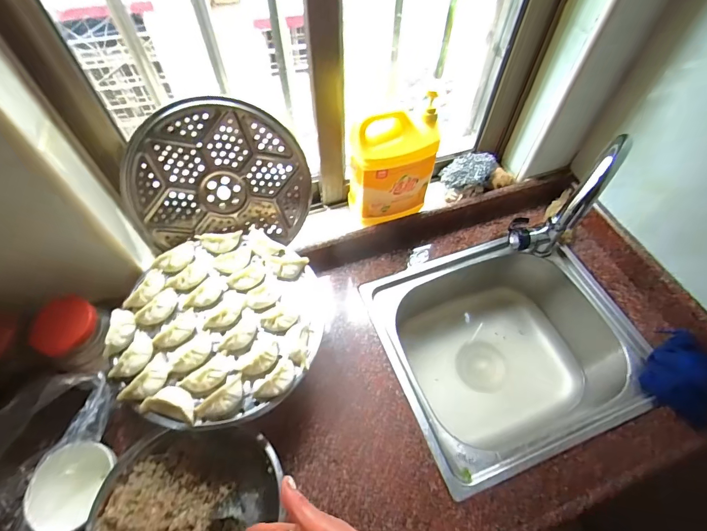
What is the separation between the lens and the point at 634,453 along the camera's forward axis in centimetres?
58.7

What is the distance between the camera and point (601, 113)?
71.1cm

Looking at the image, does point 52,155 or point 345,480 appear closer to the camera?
point 52,155

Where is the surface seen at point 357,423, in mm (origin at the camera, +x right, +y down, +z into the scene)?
(7, 254, 606)

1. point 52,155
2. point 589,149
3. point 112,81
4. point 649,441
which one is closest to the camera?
point 52,155

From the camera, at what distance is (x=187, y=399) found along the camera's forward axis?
1.632 ft

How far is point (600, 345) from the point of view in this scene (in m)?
0.729

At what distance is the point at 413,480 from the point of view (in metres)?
0.562

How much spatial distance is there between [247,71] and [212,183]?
0.203m

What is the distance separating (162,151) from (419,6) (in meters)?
0.503

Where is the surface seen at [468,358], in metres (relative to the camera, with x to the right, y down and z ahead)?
(0.256, 0.208, 0.843)

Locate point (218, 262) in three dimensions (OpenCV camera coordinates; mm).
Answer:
(-217, -5, 606)

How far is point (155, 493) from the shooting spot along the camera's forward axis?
50.4 cm

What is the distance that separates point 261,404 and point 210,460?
14.8 centimetres

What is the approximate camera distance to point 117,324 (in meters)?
0.537

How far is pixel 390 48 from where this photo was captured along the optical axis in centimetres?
70.7

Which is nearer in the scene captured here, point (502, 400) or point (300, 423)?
point (300, 423)

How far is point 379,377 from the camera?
0.645 meters

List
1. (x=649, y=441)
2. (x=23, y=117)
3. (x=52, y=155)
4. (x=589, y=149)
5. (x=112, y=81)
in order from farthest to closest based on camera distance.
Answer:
(x=589, y=149) > (x=649, y=441) > (x=112, y=81) > (x=52, y=155) > (x=23, y=117)

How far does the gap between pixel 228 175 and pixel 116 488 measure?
18.71 inches

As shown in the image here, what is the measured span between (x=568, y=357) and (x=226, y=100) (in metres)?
0.814

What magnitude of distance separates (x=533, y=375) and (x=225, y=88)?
0.834 metres

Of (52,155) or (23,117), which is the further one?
(52,155)
